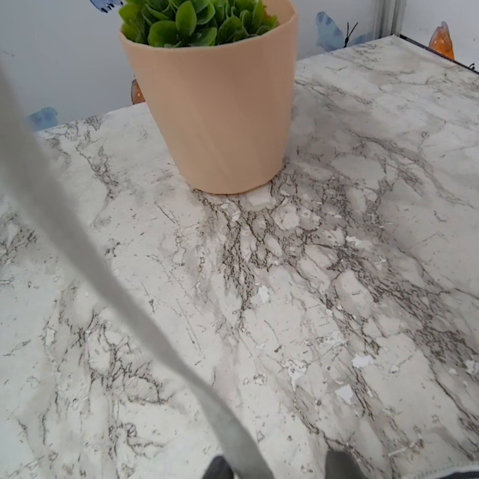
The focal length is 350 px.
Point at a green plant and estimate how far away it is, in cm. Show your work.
Location: (184, 8)
Edges: (119, 10), (263, 4)
Apparent size = √((263 - 119)² + (10 - 4)²) = 144 px
True size ≈ 11.0 cm
Distance = focal length · true size / apparent size = 350 · 11.0 / 144 = 26.7 cm
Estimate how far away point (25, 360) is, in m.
0.235
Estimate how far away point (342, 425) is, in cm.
19.6
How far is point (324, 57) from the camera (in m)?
0.522
